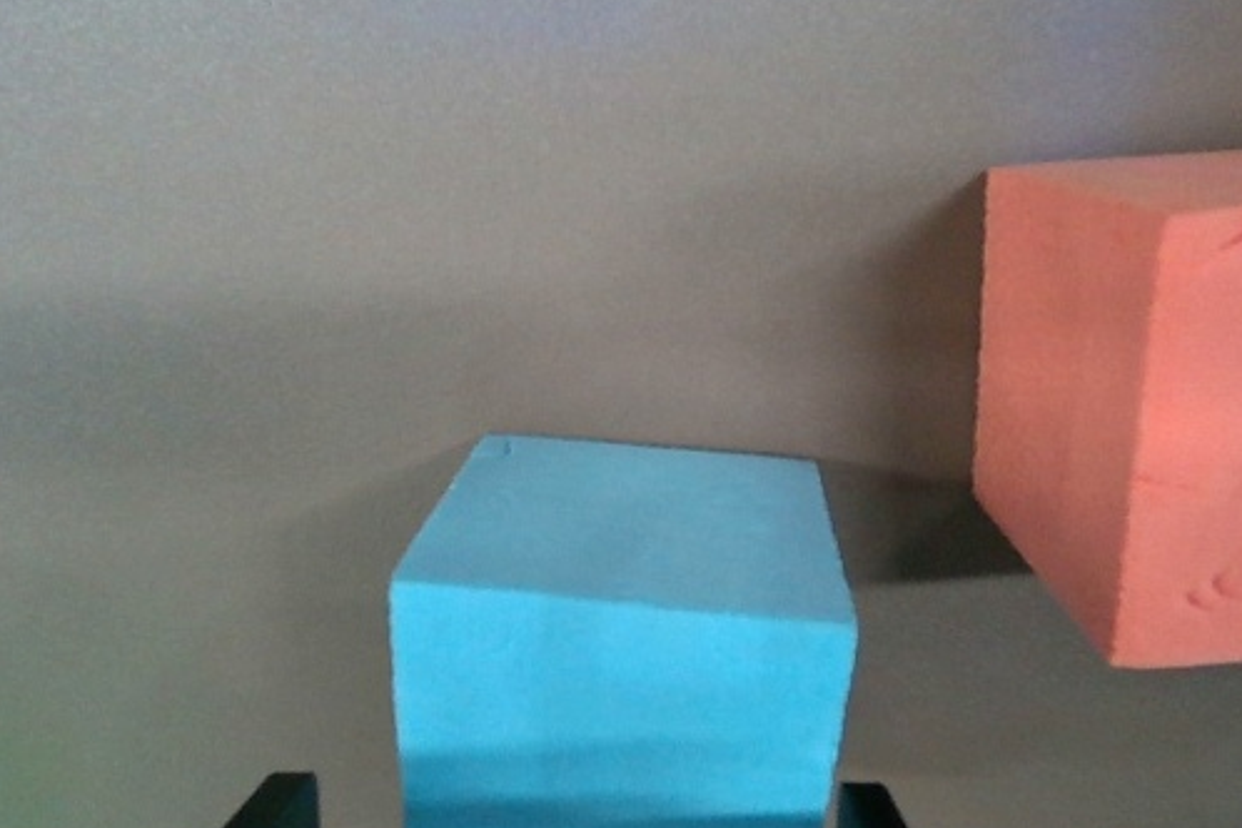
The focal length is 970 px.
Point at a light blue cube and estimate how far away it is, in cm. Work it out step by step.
Position in the image: (619, 687)
Opposite edges: (392, 666), (843, 716)
Apparent size = √((843 - 392)² + (716 - 666)²) = 454 px
True size ≈ 6.0 cm
Depth = focal length · true size / apparent size = 970 · 6.0 / 454 = 12.8 cm
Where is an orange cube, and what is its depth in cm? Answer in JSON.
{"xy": [1205, 400], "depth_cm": 11.1}
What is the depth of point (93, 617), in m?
0.20
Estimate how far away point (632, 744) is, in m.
0.13
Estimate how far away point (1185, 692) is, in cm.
19.6
